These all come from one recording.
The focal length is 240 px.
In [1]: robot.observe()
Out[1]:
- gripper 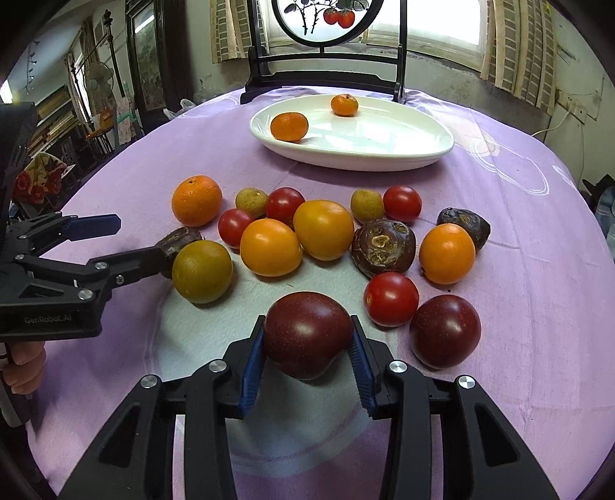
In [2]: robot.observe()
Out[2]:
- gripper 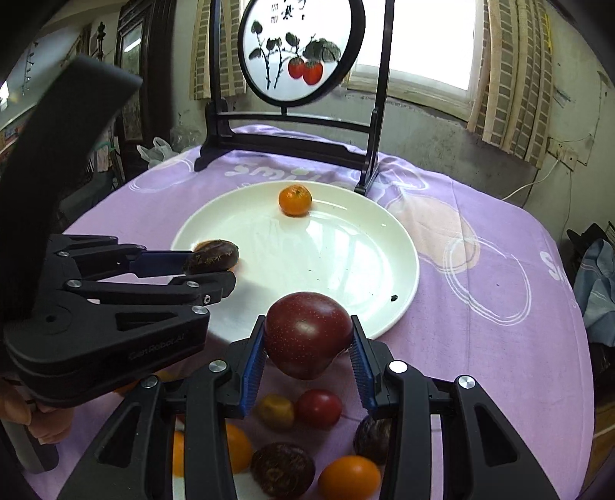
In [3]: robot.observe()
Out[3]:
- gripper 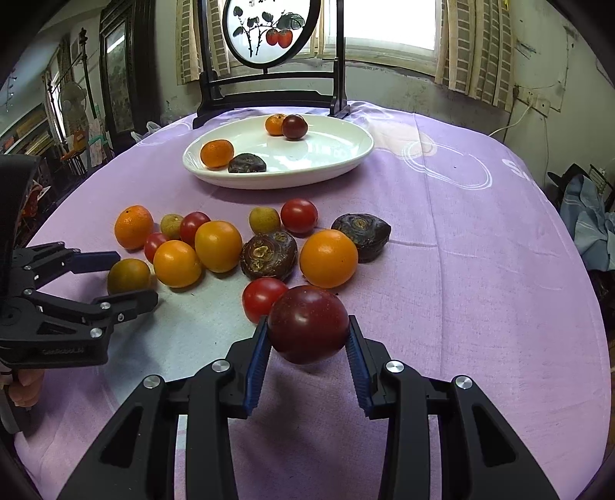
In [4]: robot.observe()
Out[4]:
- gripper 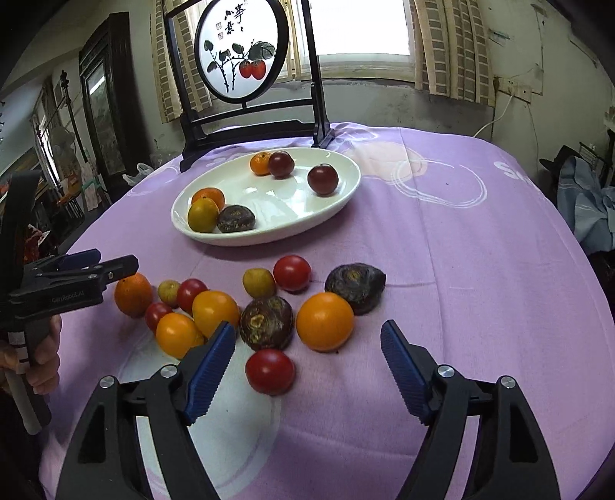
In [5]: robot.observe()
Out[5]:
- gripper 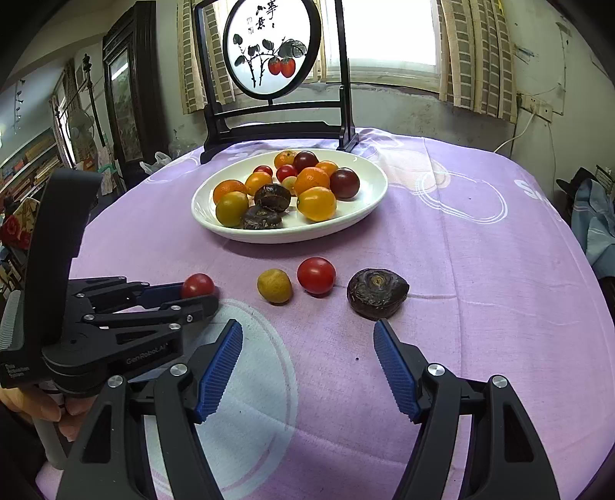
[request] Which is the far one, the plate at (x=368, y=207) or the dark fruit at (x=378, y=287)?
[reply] the plate
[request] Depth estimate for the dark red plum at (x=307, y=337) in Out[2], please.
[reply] 0.090 m
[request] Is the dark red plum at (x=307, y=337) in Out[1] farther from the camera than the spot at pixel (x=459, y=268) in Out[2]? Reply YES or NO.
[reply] NO
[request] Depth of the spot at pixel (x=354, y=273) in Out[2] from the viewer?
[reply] 0.240 m
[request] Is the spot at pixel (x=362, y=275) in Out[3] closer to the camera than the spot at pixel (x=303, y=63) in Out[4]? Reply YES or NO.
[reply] YES
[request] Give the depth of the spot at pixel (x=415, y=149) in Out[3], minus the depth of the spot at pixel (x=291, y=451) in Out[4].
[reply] 0.204 m
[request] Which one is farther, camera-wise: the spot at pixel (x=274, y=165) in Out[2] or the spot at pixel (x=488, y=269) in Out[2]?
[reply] the spot at pixel (x=274, y=165) in Out[2]
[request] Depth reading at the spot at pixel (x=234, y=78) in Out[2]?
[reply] 0.815 m
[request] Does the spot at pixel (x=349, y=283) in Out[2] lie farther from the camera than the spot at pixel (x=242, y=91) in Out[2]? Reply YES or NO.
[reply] NO
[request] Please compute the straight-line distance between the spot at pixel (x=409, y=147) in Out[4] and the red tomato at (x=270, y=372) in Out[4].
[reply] 0.431 m
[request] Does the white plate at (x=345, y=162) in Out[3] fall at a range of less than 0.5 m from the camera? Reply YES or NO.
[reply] YES
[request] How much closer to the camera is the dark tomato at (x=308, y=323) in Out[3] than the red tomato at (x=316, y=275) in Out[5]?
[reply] 0.090 m
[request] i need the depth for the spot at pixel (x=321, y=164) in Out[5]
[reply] 0.298 m
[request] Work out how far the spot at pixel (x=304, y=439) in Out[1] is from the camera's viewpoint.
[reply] 0.091 m
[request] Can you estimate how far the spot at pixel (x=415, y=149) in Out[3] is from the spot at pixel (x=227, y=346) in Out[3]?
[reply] 0.360 m
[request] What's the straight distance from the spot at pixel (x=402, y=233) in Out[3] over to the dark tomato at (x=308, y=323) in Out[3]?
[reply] 0.144 m
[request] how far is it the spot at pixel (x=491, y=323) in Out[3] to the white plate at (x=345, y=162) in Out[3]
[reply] 0.193 m
